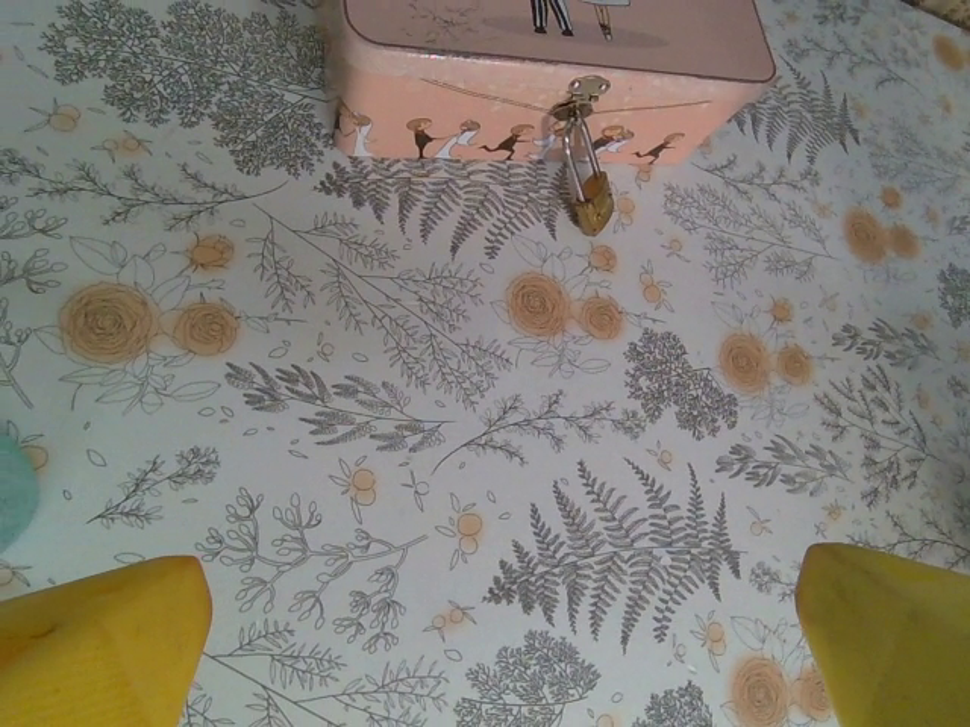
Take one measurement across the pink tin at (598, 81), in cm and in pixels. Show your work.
Actual span ≈ 23.6 cm
Edges: (334, 81), (769, 81)
Span in pixels = 769 - 334 = 435 px
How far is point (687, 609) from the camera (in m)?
0.327
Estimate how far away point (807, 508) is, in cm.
37.1
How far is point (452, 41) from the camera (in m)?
0.265
